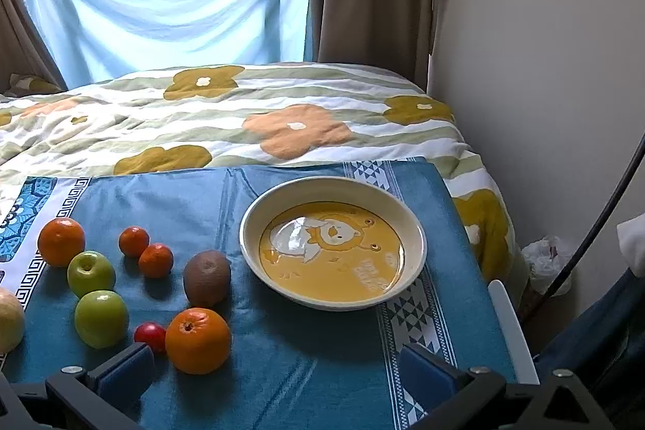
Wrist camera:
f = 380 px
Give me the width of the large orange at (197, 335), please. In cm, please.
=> 5.7 cm.
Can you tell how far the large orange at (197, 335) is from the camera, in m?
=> 0.309 m.
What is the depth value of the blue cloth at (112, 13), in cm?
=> 137.6 cm.
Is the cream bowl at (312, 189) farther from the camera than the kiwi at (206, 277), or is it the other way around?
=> The cream bowl.
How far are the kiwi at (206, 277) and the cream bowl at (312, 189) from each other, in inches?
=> 7.5 in.
